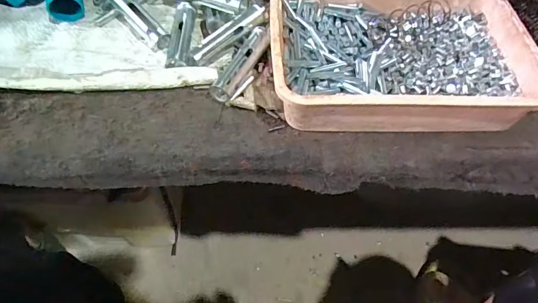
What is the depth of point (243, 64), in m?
0.301
